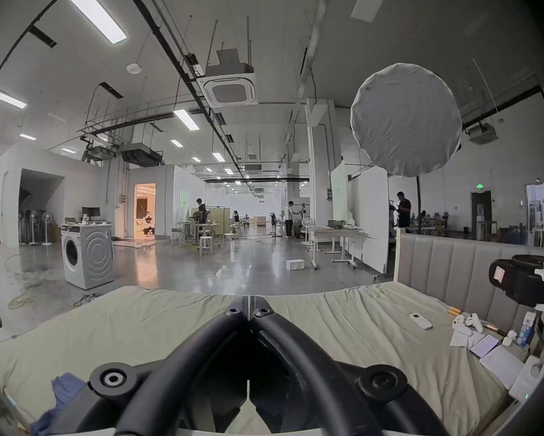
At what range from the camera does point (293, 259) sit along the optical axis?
4.456 meters

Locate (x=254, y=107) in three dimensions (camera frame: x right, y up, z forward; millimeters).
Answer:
(-560, 4150, 6643)

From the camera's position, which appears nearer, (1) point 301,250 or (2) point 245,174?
(1) point 301,250

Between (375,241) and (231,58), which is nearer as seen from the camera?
(375,241)

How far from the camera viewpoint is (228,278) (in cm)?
306.5

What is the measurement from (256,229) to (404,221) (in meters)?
5.249

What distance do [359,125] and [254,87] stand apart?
102.37 inches

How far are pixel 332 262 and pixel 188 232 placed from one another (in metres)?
4.949

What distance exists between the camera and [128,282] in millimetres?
2306

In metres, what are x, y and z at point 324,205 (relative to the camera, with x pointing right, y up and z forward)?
(1.709, 0.394, 6.241)

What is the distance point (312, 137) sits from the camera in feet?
20.812

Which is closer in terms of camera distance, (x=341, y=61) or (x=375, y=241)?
(x=375, y=241)

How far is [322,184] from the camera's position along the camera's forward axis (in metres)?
6.303

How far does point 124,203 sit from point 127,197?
0.287 metres

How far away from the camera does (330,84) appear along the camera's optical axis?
5.116 meters

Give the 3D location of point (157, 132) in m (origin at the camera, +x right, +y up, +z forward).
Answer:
(-4.655, 3.557, 6.616)

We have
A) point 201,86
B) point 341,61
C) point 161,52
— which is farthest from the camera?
point 341,61

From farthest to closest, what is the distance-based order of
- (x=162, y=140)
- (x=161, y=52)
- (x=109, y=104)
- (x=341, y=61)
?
(x=162, y=140)
(x=109, y=104)
(x=341, y=61)
(x=161, y=52)

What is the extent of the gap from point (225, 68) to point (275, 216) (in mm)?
5683

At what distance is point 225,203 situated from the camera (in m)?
7.882

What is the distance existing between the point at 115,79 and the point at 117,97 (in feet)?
3.320

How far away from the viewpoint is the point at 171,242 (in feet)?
20.439

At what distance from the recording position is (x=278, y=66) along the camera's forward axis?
454.6cm
